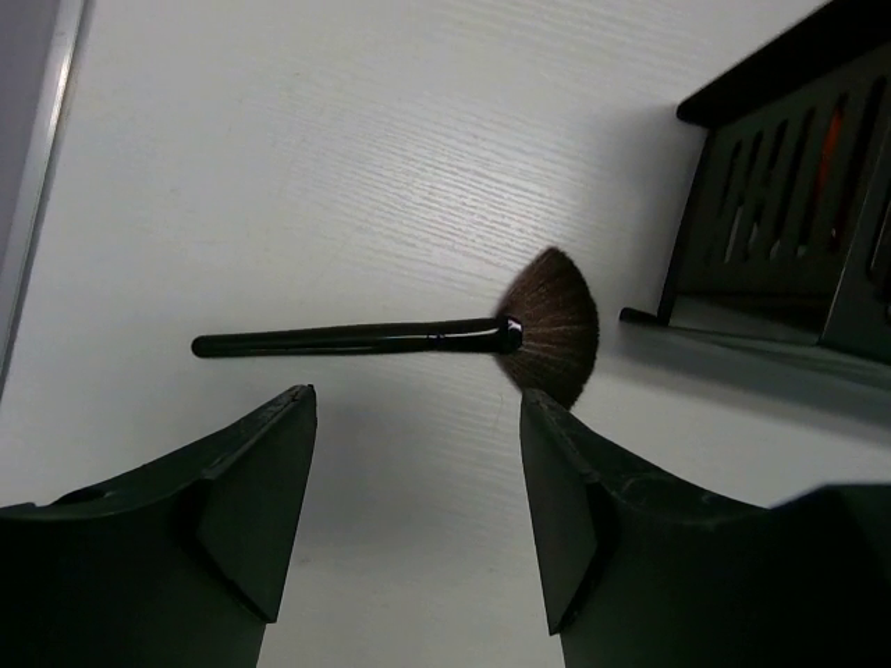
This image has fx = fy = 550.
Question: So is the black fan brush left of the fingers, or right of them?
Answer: right

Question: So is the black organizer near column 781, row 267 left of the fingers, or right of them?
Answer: right

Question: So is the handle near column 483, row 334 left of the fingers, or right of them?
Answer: right

